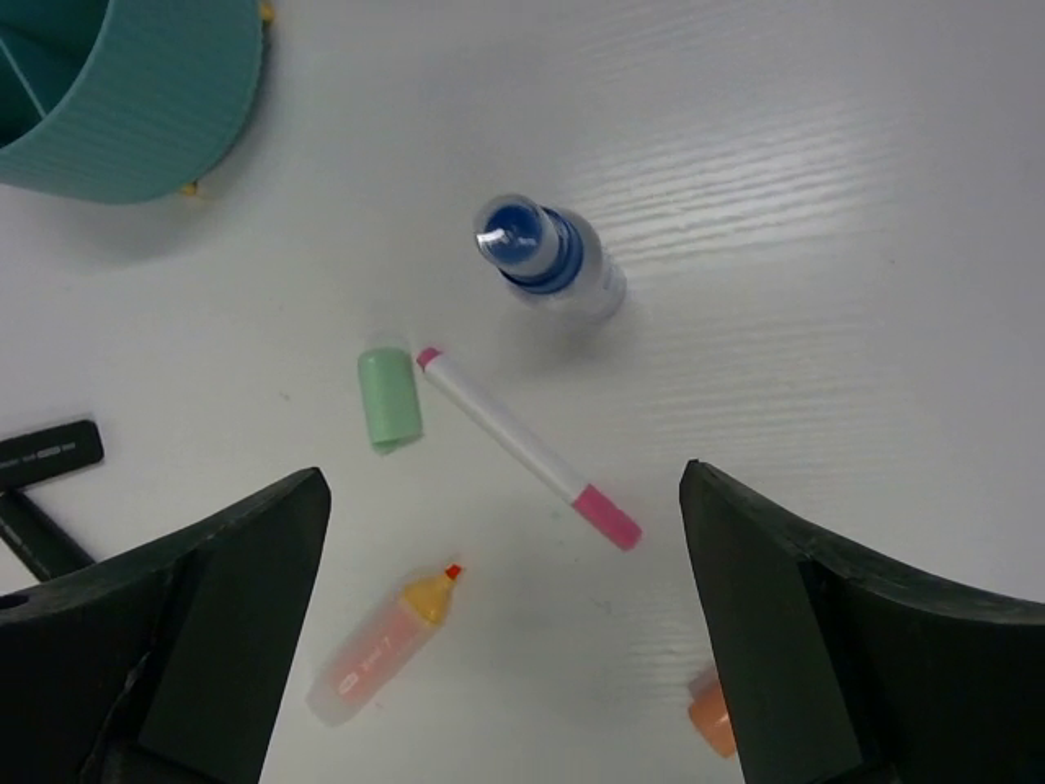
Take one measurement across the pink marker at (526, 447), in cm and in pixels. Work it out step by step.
Physical span ≈ 12.6 cm
Opposite edges: (420, 353), (635, 543)
Span in the image = √((635 - 420)² + (543 - 353)²) = 287 px
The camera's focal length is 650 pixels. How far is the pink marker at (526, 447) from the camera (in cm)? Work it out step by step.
Distance = focal length × physical span / span in the image = 650 × 12.6 / 287 = 28.5 cm
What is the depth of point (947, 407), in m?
0.25
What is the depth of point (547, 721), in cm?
29.1
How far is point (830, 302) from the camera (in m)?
0.26
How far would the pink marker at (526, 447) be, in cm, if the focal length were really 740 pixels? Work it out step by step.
Distance = focal length × physical span / span in the image = 740 × 12.6 / 287 = 32.5 cm
